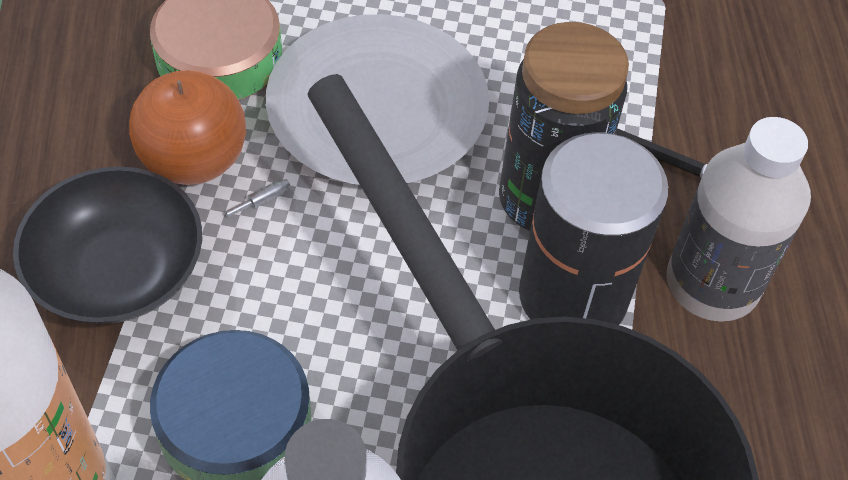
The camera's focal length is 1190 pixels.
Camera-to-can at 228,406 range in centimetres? 63.3 cm
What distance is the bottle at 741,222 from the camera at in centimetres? 63.5 cm
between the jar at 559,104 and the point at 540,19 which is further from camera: the point at 540,19
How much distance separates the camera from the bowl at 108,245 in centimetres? 72.3 cm
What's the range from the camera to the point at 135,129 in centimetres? 71.7 cm
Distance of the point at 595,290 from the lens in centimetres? 64.9 cm
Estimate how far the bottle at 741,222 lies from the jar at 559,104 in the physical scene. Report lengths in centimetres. 11.5 cm
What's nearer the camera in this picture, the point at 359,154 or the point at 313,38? the point at 359,154
